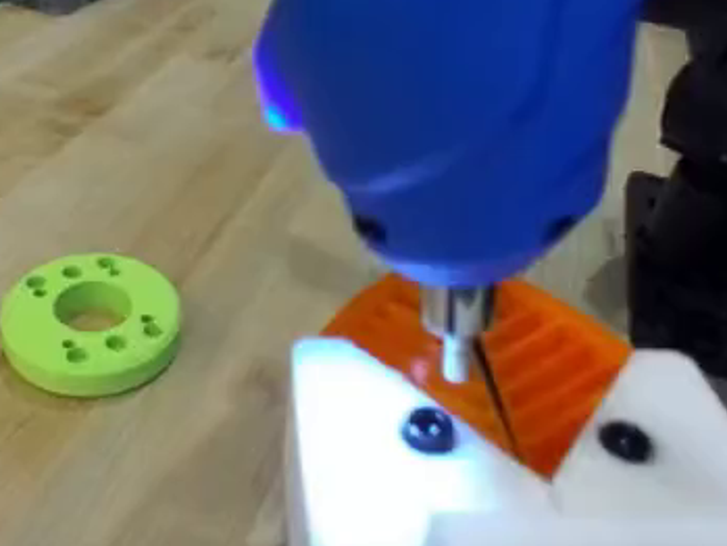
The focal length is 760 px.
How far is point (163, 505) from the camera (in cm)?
31.3
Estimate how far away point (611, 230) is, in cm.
51.2
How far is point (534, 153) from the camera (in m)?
0.088
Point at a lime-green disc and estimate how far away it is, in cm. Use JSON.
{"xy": [90, 311], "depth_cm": 39.4}
